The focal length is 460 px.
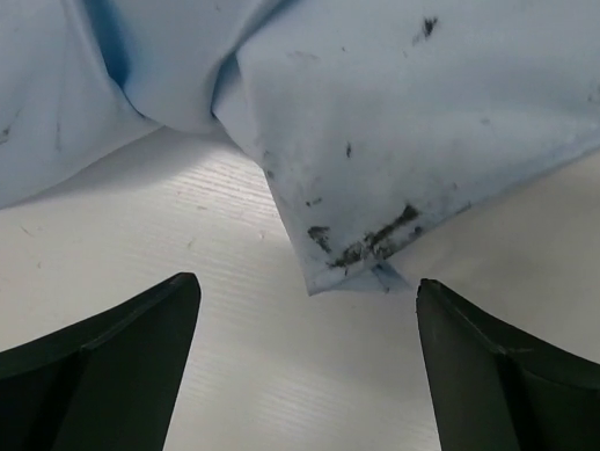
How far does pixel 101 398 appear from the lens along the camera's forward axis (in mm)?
88

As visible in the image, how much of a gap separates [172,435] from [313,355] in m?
0.114

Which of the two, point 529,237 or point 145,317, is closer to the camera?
point 145,317

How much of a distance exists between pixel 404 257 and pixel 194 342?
0.505 feet

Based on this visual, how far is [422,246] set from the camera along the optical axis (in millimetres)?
300

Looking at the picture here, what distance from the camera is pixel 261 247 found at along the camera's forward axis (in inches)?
12.12

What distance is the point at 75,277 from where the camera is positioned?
319mm

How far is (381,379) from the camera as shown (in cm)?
30.2

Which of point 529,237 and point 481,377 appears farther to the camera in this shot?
point 529,237

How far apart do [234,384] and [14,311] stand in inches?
6.40

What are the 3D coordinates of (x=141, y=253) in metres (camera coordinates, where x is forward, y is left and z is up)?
(0.314, 0.107, -0.019)

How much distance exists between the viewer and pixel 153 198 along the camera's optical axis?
0.312m

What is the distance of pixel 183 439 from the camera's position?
31.4 centimetres

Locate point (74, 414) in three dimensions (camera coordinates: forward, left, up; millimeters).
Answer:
(79, 39, -33)

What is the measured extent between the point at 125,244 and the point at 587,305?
1.029ft

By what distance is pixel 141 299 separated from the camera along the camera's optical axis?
0.120 m

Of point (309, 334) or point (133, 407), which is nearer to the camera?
point (133, 407)

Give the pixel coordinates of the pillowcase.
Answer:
[358,244]
